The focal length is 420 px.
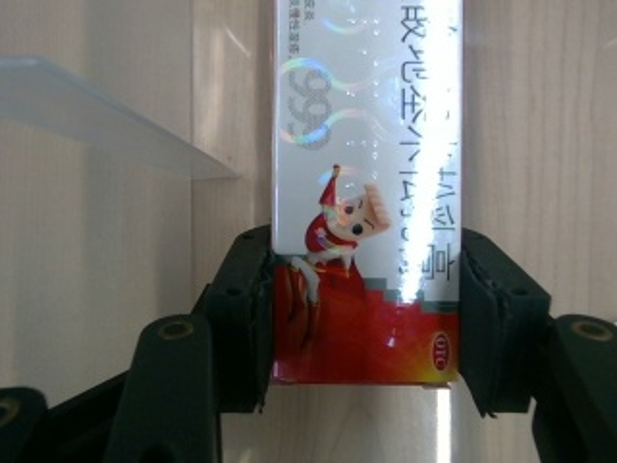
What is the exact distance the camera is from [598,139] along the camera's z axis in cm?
12.9

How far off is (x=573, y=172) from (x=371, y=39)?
86mm

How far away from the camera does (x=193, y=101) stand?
0.452 feet

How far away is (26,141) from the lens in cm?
14.1

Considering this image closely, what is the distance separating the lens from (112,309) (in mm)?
141

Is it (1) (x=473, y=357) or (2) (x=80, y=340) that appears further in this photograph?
(2) (x=80, y=340)

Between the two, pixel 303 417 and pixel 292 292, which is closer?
pixel 292 292

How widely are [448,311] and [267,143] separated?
8.0cm

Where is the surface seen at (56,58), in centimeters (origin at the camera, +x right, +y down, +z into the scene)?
(-8.3, -5.7, 14.0)

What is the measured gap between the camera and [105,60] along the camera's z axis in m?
0.14

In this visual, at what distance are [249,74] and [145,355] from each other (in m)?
0.10

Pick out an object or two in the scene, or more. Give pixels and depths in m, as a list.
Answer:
- glossy red-and-white carton (365, 193): 0.088 m

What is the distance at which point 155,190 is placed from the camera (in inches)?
5.49

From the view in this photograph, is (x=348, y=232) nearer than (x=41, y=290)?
Yes

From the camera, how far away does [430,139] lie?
0.284 feet

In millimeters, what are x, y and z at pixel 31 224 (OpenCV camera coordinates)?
(-92, -2, 142)

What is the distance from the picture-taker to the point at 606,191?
0.422ft

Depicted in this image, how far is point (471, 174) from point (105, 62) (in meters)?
0.12
